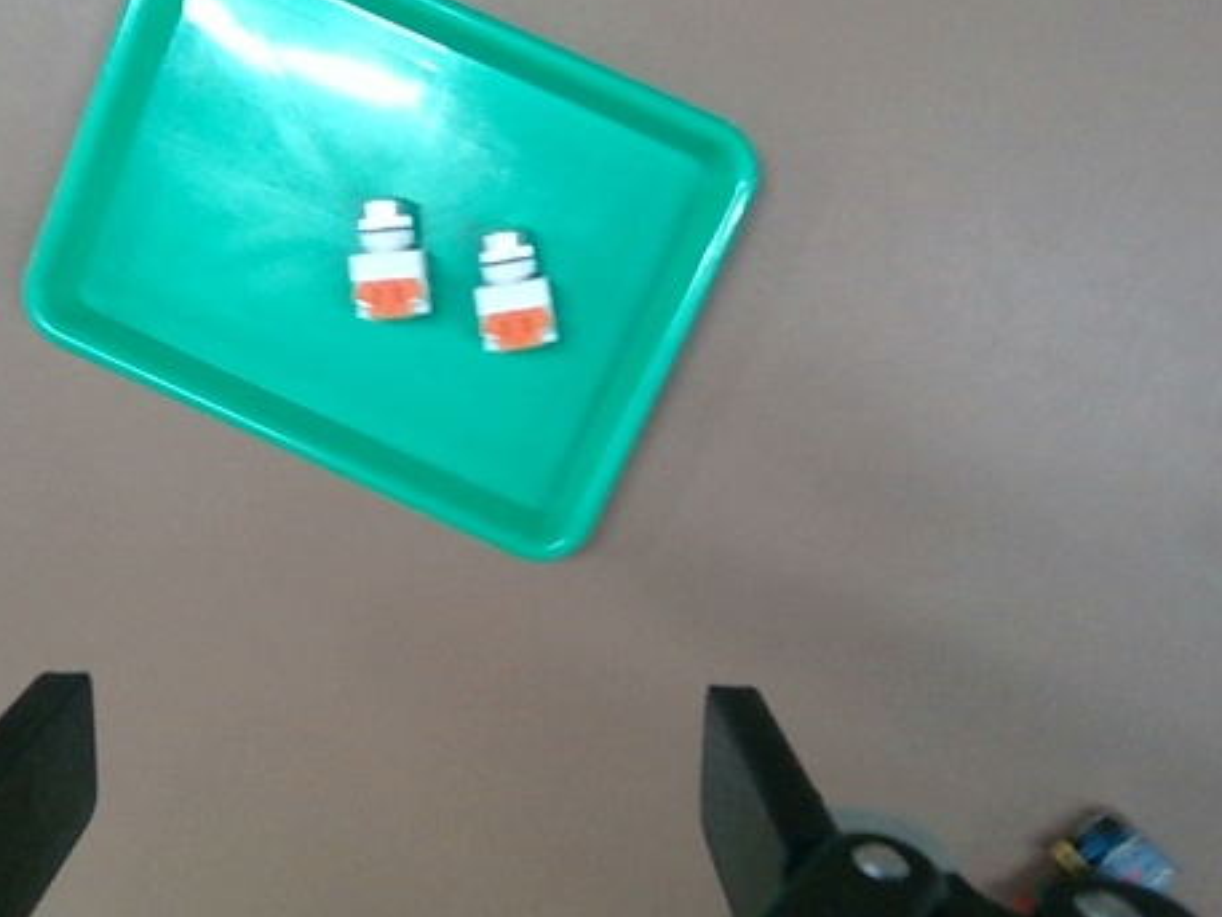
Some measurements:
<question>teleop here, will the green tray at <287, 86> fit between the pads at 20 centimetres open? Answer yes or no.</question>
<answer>No.</answer>
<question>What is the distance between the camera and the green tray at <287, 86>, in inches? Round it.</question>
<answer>22</answer>
